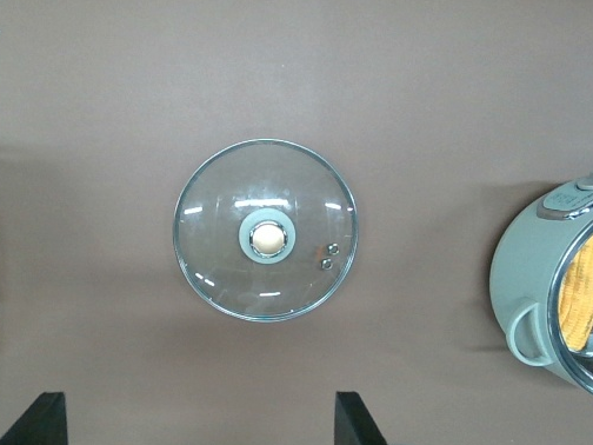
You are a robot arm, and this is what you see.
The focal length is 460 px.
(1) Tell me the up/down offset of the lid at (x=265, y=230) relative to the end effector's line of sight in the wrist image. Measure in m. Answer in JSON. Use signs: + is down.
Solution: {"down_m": -0.027}
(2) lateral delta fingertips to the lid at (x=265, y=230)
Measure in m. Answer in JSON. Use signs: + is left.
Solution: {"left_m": -0.052}
